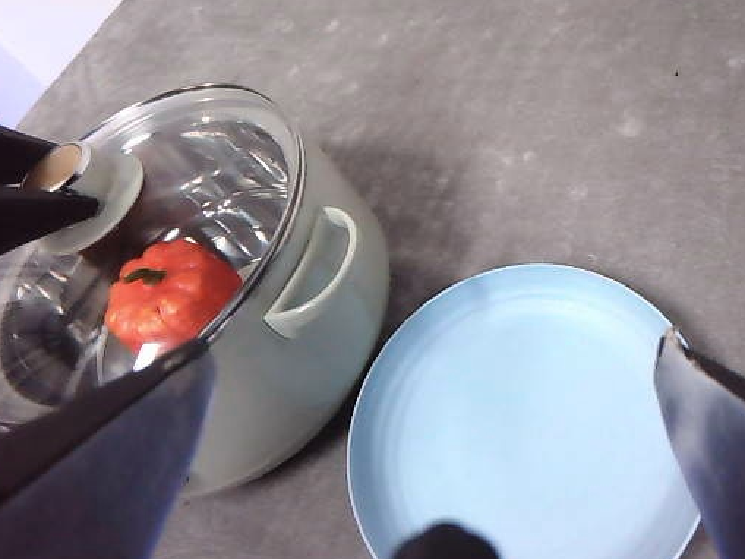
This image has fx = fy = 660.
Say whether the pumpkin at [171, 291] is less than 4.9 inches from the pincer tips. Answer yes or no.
no
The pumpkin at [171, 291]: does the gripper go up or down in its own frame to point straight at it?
down
